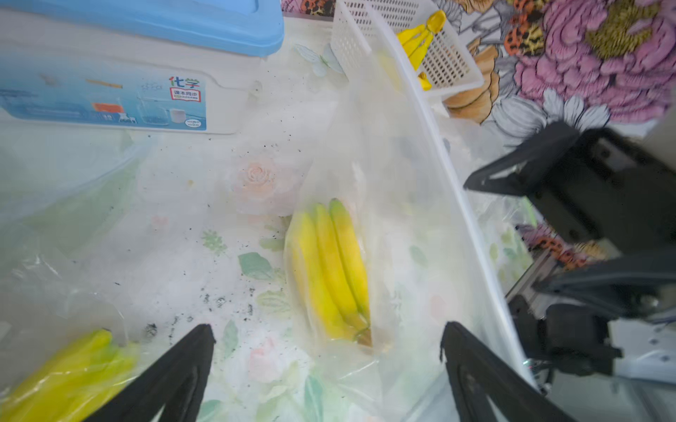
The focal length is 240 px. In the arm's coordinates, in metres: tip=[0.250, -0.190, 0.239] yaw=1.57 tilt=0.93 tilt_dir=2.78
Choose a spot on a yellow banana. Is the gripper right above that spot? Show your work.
Yellow banana: at (318, 291)
Where the gripper would land: (251, 316)
Error right in the image ~ 0.077 m
Error up in the image ~ 0.028 m
Image right, in the arm's axes = (cos(yaw), sin(yaw)) = (cos(1.57), sin(1.57)) = (0.001, 1.000)
Image up, in the arm's axes = (-sin(yaw), cos(yaw)) = (-1.000, 0.001)
Move = error right * image right + error up * image up = 0.077 * (0.001, 1.000) + 0.028 * (-1.000, 0.001) = (-0.028, 0.077) m
Goal = tip + move = (0.250, -0.190) + (-0.028, 0.077) = (0.222, -0.113) m
Distance to move = sqrt((-0.028)**2 + 0.077**2) = 0.082 m
Lined up (within 0.02 m)? 0.082 >= 0.02, so no
